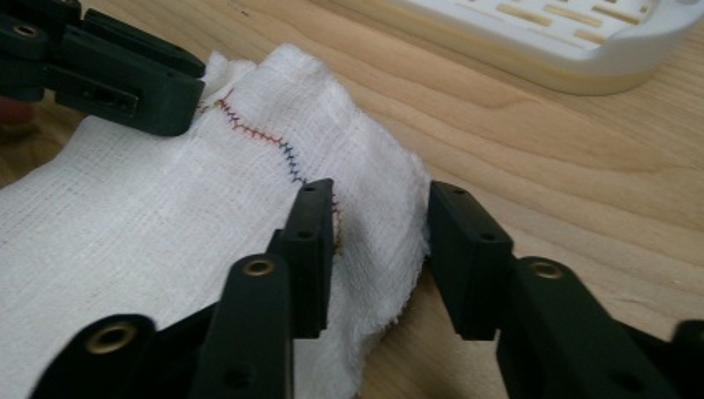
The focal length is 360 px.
The distance between the lens and the spot at (585, 98) is 13.7 centimetres.
The depth of the spot at (419, 19) is 15.2 centimetres.
The spot at (625, 260) and the spot at (357, 198) are 8.1 centimetres apart.
From the lens, the spot at (643, 142) is about 12.5 centimetres away.
A string stretched from the spot at (409, 215) to the spot at (643, 142) would measure 9.5 centimetres.
